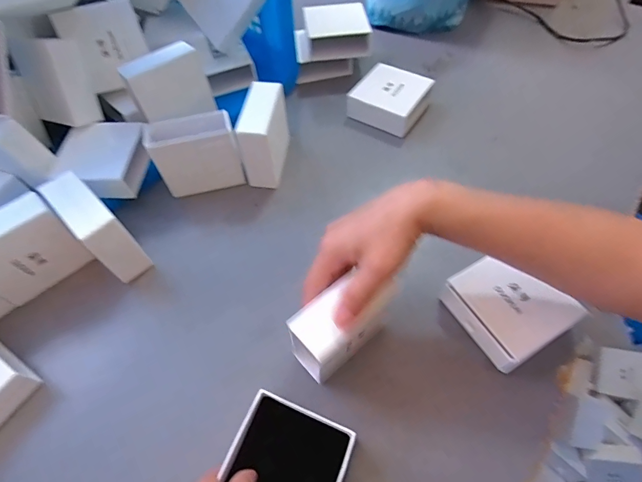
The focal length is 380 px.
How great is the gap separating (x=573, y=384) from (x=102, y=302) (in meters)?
0.909

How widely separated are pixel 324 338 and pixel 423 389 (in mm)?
140

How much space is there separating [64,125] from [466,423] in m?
0.559

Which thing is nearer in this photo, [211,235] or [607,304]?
[607,304]

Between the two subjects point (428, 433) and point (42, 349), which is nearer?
point (428, 433)

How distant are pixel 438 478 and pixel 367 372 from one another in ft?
0.339

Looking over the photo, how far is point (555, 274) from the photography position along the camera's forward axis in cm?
30.2

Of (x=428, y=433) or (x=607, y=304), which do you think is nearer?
(x=607, y=304)

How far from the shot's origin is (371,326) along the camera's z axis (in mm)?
391

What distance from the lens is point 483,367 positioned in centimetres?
36.6

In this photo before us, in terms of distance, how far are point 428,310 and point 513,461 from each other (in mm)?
145

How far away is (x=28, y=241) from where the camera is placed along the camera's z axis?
375 millimetres

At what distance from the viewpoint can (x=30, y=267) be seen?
15.46 inches

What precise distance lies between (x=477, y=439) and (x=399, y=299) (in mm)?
142

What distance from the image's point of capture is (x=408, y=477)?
1.064 ft

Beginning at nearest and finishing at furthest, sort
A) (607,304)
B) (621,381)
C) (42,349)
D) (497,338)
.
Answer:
1. (607,304)
2. (497,338)
3. (42,349)
4. (621,381)

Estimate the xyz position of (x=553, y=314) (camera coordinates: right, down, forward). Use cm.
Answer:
(21.1, 6.7, 34.6)

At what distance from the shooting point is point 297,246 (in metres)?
0.467

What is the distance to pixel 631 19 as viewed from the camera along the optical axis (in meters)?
0.645

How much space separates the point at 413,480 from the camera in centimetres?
32.3

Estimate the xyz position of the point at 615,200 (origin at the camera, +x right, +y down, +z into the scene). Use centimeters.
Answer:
(37.6, -5.1, 48.5)

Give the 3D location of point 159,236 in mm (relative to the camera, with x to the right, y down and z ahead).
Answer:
(-190, -5, 448)

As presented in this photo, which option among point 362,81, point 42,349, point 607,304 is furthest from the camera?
point 362,81
